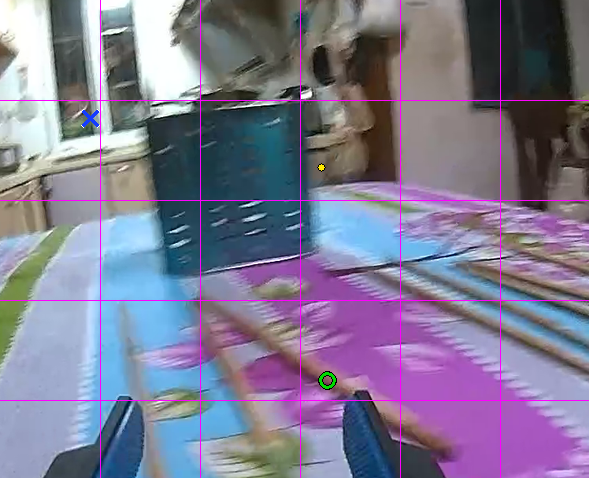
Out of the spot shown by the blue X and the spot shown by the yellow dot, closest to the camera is the spot shown by the yellow dot.
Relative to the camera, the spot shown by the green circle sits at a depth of 0.7 feet.
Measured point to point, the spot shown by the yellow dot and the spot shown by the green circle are 5.3 feet apart.
